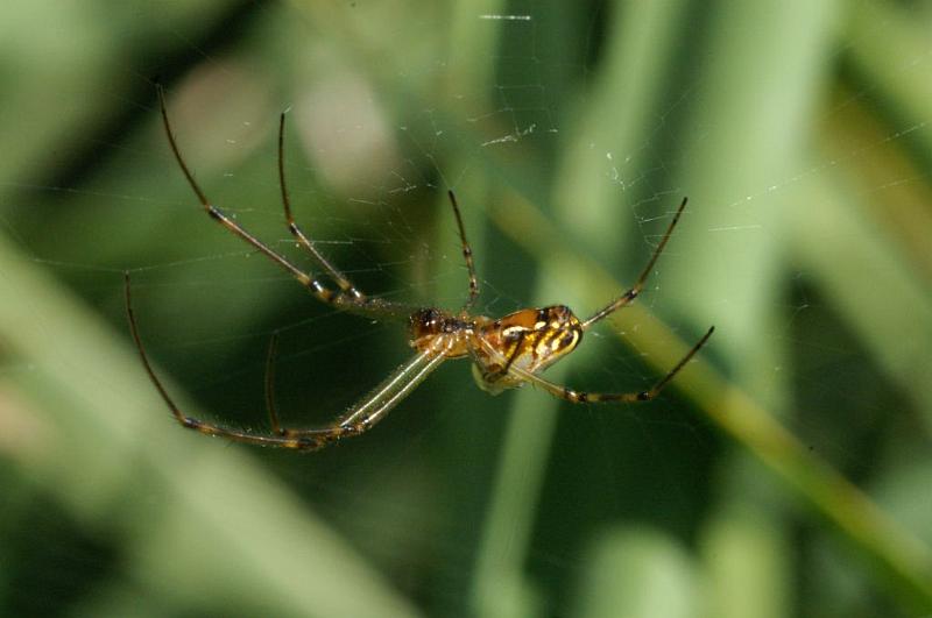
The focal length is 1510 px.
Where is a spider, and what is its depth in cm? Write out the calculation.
Position in the image: (428, 332)
Endpoints: (129, 299), (689, 360)
Apparent size = sqrt((689 - 129)^2 + (360 - 299)^2) = 563 px
True size ≈ 3.2 cm
Depth = focal length * true size / apparent size = 1510 * 3.2 / 563 = 8.6 cm
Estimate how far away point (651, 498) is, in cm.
6.5
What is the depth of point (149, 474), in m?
0.079
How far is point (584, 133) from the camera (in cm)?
6.8
